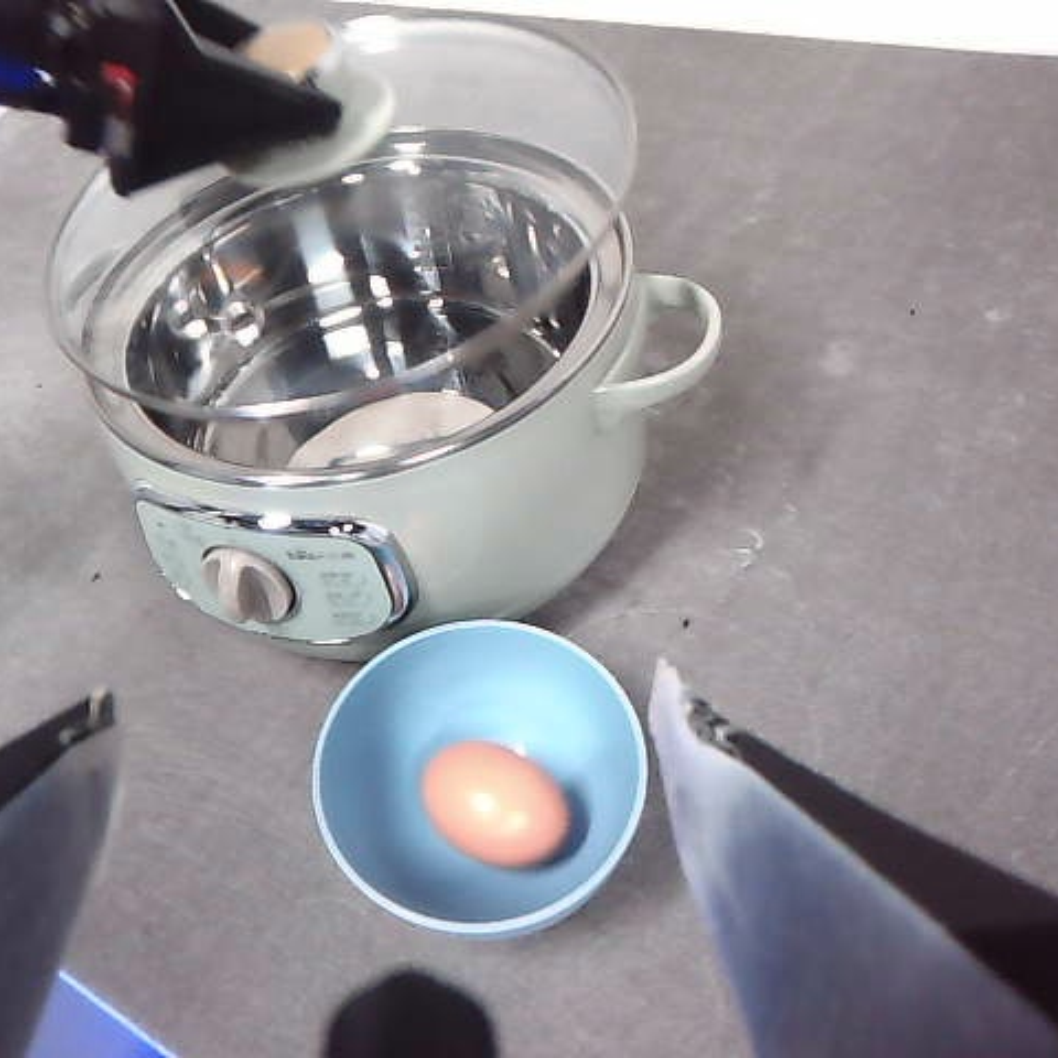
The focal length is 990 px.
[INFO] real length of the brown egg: 59 mm
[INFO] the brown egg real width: 42 mm
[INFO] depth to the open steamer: 385 mm
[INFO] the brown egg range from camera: 363 mm
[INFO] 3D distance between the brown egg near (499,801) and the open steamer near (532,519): 107 mm
